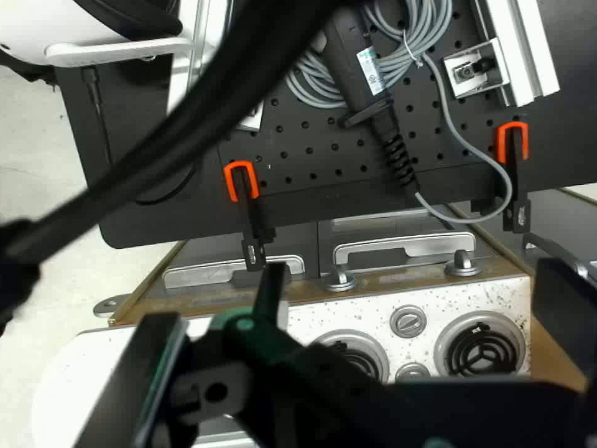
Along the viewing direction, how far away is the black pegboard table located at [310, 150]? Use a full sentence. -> From where the picture was taken, the black pegboard table located at [310, 150] is about 46 centimetres away.
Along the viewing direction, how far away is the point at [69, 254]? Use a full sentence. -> From where the picture was taken, the point at [69, 254] is about 135 centimetres away.
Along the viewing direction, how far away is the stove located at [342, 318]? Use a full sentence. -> From where the picture was taken, the stove located at [342, 318] is about 68 centimetres away.
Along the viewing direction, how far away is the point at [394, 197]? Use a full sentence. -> From where the picture was taken, the point at [394, 197] is about 46 centimetres away.
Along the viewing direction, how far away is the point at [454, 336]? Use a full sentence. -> From where the picture was taken, the point at [454, 336] is about 67 centimetres away.
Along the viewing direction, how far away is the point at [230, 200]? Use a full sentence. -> From where the picture was taken, the point at [230, 200] is about 48 centimetres away.
